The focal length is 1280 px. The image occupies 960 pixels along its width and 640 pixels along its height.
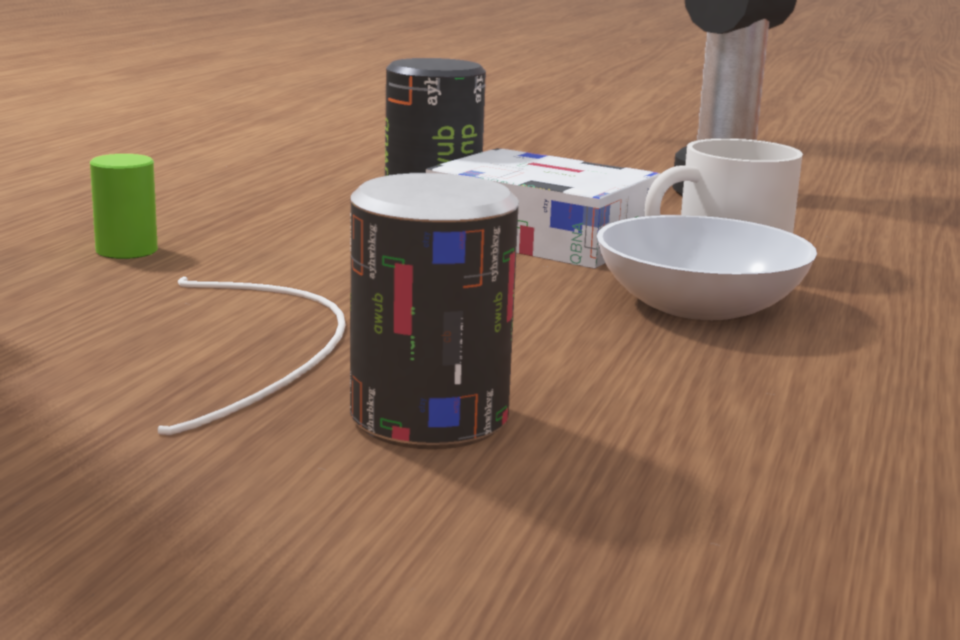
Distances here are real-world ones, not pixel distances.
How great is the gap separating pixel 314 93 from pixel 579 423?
964 millimetres

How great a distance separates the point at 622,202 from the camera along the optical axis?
86.2 centimetres

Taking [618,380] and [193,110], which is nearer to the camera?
[618,380]

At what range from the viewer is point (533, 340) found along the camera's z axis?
0.710m

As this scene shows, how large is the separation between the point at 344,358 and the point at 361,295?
0.394 feet

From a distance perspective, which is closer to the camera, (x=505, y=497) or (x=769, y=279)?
(x=505, y=497)

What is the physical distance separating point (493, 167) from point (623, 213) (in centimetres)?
10.2

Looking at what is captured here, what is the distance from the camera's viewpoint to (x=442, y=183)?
0.577 m

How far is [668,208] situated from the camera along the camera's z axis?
101.4 cm

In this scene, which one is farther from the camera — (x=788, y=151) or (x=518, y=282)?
(x=788, y=151)

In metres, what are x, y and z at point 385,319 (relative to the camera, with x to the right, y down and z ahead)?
(-0.041, 0.000, 0.551)

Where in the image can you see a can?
[431, 308]

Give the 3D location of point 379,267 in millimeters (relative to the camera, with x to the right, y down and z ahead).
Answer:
(-43, -22, 546)

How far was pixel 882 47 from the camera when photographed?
7.045 feet

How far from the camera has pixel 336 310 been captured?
0.736 meters

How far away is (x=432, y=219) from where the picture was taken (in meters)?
0.531

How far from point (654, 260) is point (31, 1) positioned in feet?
6.188

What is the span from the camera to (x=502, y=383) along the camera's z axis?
57.6 centimetres
